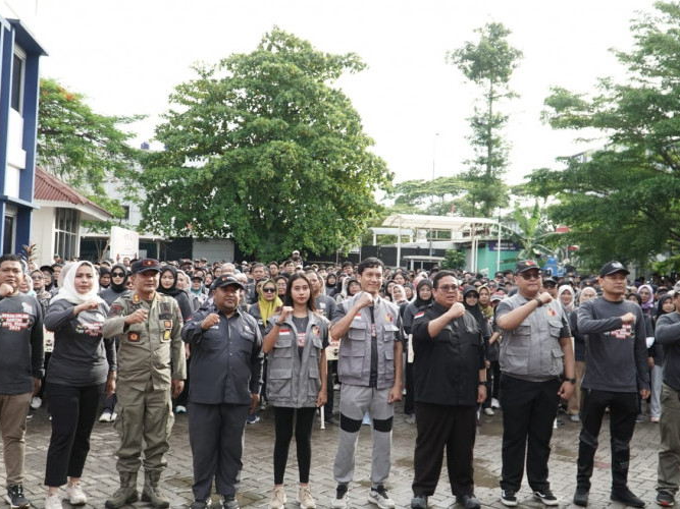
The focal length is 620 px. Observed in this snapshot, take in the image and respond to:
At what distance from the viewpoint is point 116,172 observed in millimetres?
24396

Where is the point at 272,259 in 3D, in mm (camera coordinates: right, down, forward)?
(-2827, 192, 25981)

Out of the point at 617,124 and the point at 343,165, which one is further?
the point at 343,165

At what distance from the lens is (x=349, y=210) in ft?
88.3

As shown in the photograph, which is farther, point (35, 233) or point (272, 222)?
point (272, 222)

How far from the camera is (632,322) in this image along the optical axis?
5454mm

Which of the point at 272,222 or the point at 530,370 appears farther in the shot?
the point at 272,222

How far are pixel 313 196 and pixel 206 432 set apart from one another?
2088 centimetres

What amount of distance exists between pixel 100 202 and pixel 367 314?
23.7 meters

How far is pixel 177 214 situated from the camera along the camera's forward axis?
83.9 feet

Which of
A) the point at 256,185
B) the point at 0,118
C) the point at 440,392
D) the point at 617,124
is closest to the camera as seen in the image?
the point at 440,392

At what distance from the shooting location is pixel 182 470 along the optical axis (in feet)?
19.9

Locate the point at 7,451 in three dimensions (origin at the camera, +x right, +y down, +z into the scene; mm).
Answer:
(-2655, 1576, 4948)

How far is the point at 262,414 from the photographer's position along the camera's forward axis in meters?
8.65

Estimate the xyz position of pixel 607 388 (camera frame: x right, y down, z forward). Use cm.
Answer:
(240, 120, 553)

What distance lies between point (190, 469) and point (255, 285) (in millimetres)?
4727

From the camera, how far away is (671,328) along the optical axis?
568 centimetres

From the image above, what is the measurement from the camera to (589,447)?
5.52 metres

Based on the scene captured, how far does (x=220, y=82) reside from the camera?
2568cm

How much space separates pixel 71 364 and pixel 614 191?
17429mm

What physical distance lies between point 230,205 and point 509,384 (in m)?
20.5

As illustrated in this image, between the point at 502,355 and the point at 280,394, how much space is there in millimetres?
2015

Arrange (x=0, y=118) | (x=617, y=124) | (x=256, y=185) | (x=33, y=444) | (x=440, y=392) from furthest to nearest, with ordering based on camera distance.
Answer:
(x=256, y=185) > (x=617, y=124) > (x=0, y=118) > (x=33, y=444) > (x=440, y=392)
